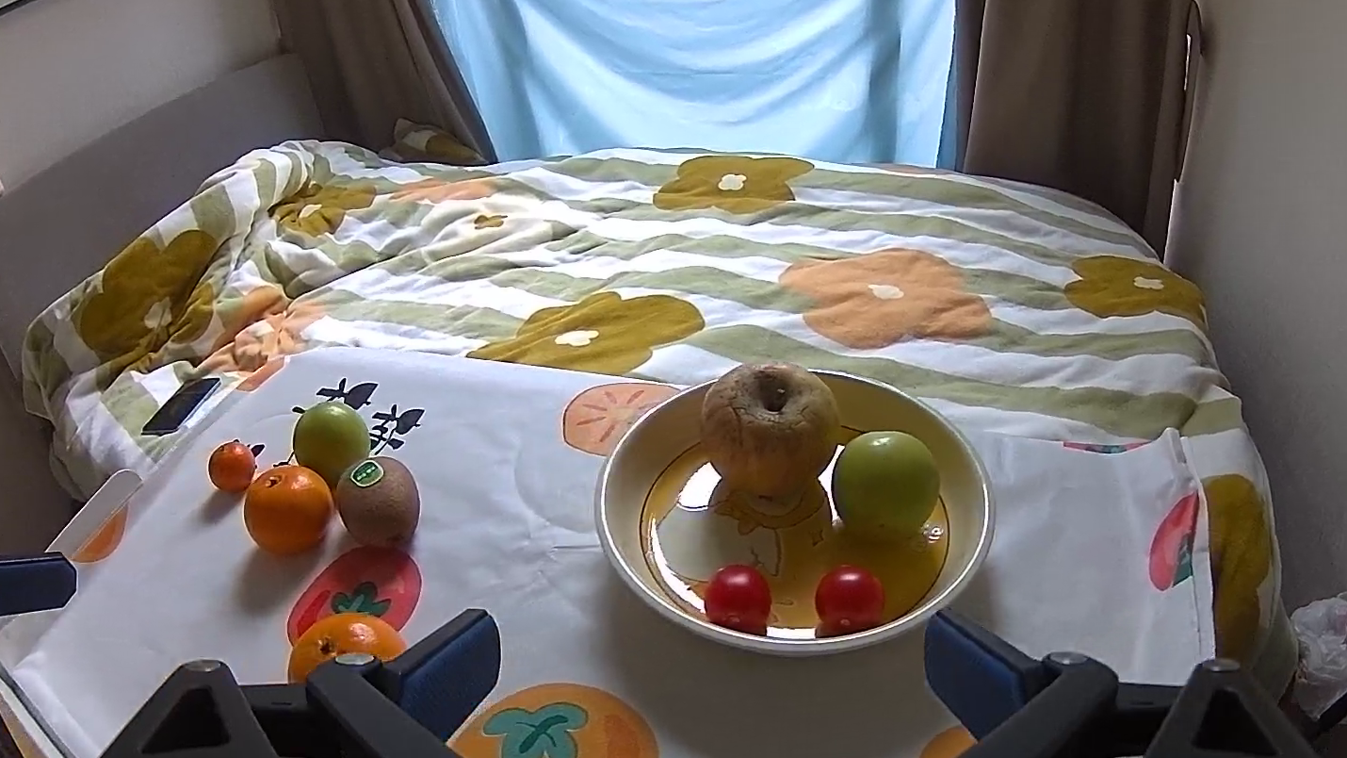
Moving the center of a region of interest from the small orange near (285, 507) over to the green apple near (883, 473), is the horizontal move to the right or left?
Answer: right
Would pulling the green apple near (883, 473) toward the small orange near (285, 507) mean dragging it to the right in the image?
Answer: no
